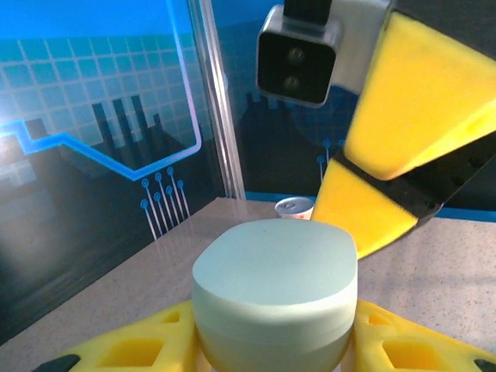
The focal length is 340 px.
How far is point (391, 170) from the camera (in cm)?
8.8
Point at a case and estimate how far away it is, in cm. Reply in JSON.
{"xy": [274, 295], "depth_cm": 6.5}
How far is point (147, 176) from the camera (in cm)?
69.4
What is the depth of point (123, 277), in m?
0.602
